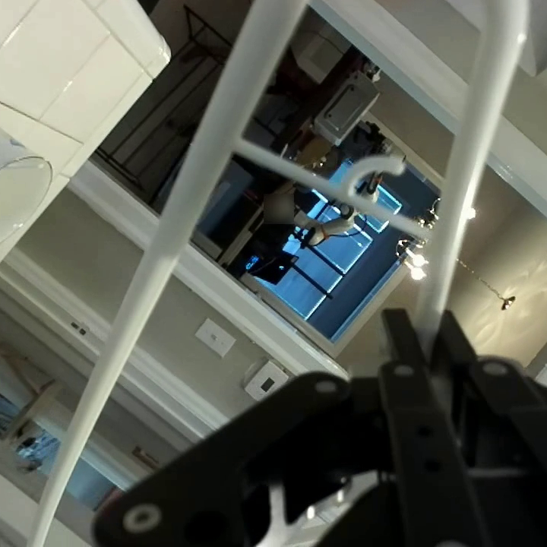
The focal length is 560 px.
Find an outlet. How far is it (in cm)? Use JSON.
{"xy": [216, 339], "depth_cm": 171.6}
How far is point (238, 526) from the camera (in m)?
0.085
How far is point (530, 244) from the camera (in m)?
4.086
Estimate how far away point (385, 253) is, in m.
4.372
